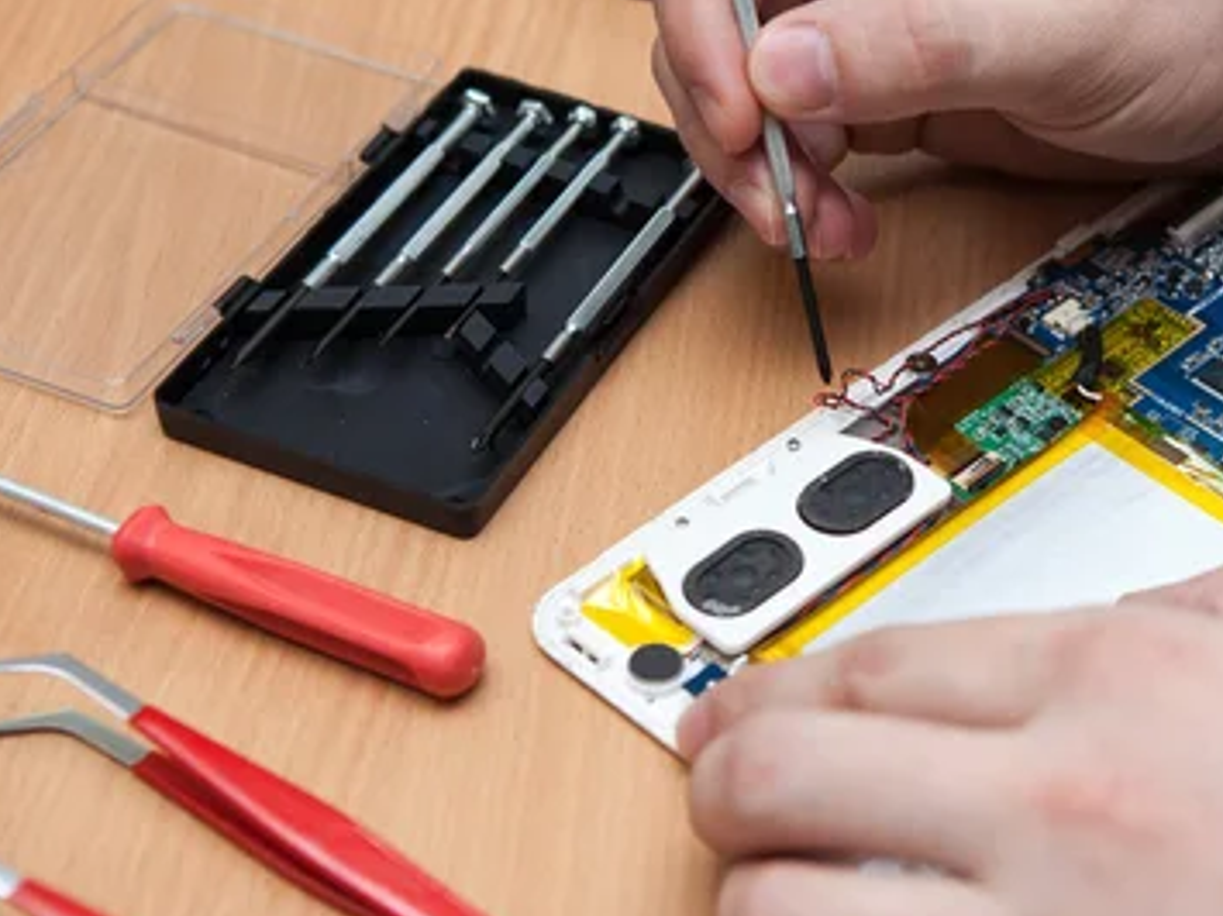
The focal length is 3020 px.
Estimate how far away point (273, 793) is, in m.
0.496
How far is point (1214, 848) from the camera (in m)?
0.447
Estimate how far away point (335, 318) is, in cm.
56.8
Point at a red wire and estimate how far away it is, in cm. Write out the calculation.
Location: (931, 377)
Edges: (825, 408), (1049, 290)
Apparent size = √((1049 - 825)² + (408 - 290)²) = 253 px
True size ≈ 4.7 cm
Distance = focal length · true size / apparent size = 3020 · 4.7 / 253 = 56.1 cm
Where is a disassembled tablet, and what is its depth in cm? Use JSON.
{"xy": [1135, 449], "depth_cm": 55.9}
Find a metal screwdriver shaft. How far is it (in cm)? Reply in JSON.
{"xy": [773, 125], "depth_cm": 57.0}
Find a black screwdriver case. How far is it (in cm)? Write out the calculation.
Location: (432, 366)
Edges: (225, 456), (680, 153)
Apparent size = √((680 - 225)² + (456 - 153)²) = 547 px
True size ≈ 10.2 cm
Distance = focal length · true size / apparent size = 3020 · 10.2 / 547 = 56.3 cm
